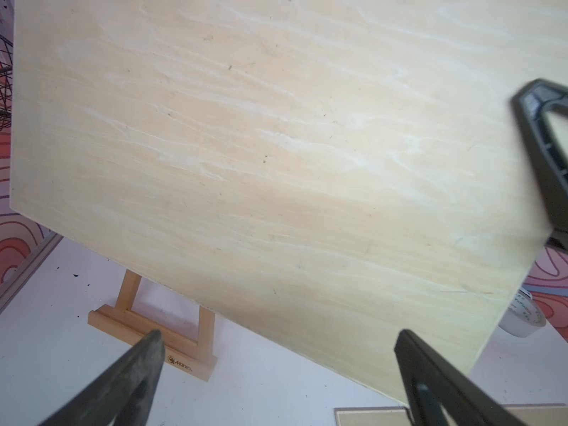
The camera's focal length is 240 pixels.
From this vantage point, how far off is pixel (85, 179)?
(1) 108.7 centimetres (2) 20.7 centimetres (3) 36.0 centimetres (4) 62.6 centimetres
2
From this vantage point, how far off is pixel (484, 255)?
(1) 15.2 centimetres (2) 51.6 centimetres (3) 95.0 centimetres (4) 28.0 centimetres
1
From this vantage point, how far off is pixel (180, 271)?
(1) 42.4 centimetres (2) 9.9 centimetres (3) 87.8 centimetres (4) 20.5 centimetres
4
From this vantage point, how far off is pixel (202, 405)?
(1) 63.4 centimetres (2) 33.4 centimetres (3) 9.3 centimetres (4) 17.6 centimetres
2
